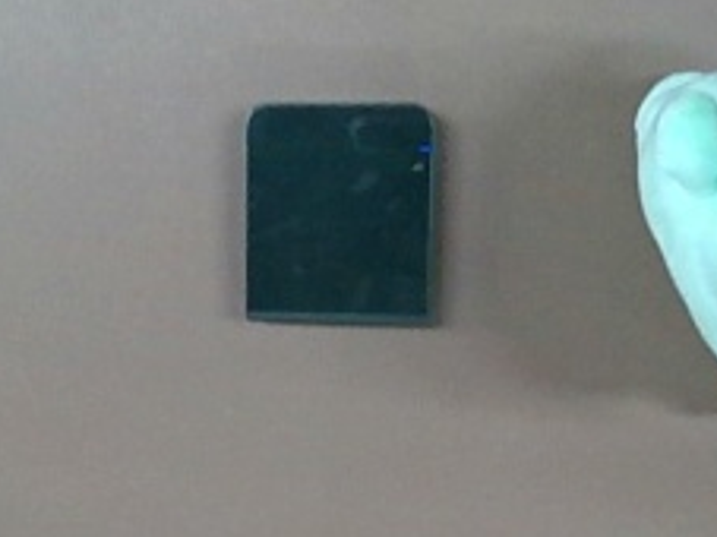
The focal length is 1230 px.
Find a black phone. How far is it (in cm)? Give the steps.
Pixel: (342, 172)
Endpoints: (344, 105), (344, 323)
Span in pixels = 323 − 105 = 218 px
Physical span ≈ 8.4 cm
Depth = focal length × physical span ÷ span in pixels = 1230 × 8.4 ÷ 218 = 47.4 cm
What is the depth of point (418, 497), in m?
0.500
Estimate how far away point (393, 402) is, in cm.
49.3
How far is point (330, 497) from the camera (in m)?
0.504
